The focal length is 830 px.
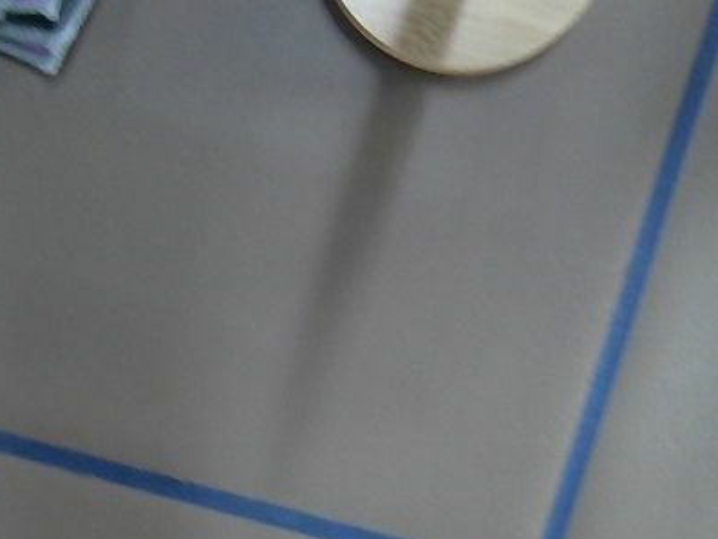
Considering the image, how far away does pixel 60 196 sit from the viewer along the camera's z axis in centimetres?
36.5

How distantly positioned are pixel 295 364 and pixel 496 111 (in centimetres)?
14.6

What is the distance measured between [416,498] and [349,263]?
112 millimetres

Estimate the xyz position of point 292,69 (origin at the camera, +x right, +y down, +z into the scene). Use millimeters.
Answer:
(-30, -89, 380)

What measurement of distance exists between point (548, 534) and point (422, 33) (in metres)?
0.234

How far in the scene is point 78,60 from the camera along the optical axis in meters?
0.369

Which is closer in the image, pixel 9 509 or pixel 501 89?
pixel 9 509

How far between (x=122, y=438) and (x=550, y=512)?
19.9cm

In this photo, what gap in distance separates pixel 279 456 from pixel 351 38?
19.1 cm

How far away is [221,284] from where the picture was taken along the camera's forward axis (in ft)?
1.220

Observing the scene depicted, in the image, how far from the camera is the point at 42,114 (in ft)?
1.200

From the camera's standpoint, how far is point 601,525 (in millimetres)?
387

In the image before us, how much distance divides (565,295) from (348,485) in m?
0.132

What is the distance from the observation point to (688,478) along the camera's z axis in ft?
1.290

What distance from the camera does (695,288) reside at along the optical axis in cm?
39.7

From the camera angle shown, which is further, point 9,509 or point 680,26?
point 680,26

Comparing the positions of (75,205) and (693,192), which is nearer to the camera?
(75,205)

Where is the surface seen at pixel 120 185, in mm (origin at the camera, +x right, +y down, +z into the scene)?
(-106, -38, 369)

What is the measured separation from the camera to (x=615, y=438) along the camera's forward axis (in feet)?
1.279

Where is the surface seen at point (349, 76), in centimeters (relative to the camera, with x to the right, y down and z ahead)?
(-0.4, -8.6, 38.3)

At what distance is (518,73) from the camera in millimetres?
392
